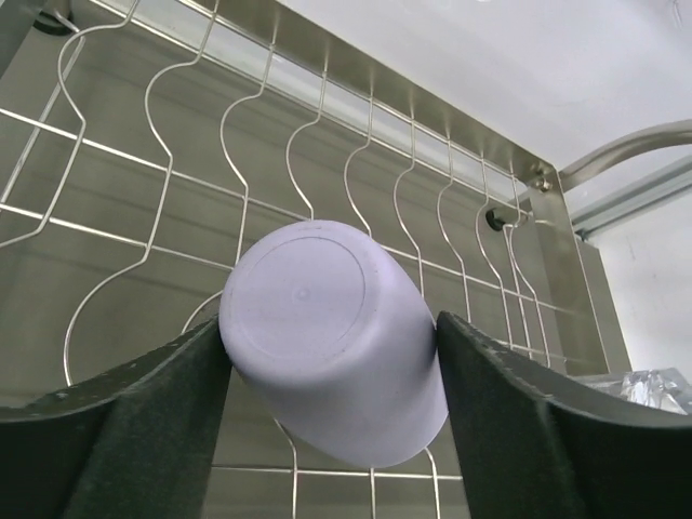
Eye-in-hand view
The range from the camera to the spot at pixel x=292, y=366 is 11 cm.
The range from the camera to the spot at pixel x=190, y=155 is 26 cm.
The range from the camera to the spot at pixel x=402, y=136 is 37 cm.
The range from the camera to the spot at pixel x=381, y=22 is 35 cm.
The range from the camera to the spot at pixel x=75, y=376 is 19 cm.
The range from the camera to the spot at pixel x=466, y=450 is 11 cm.
